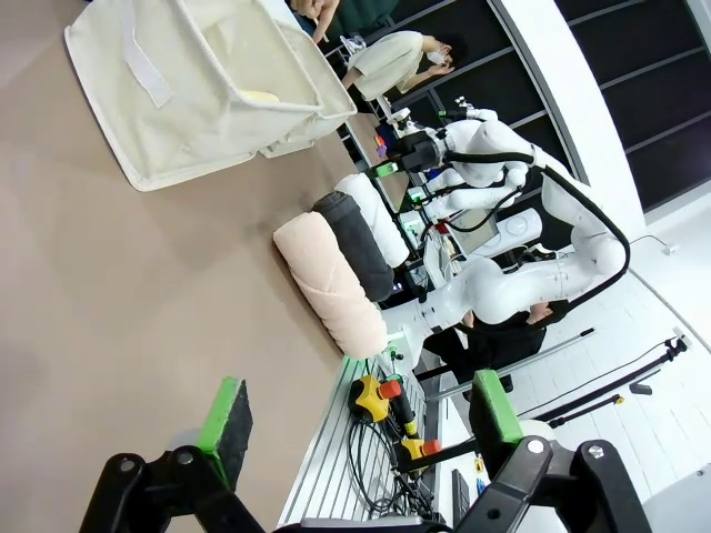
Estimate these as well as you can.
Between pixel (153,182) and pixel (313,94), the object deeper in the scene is pixel (313,94).
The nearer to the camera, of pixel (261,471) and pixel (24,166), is pixel (24,166).
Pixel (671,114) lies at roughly 329.1cm from the camera.
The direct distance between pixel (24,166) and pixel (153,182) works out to 13.8cm.
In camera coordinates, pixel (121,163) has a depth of 32.1cm.
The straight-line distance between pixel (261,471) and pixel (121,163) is 30.9cm.
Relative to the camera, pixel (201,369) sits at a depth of 32.2cm.
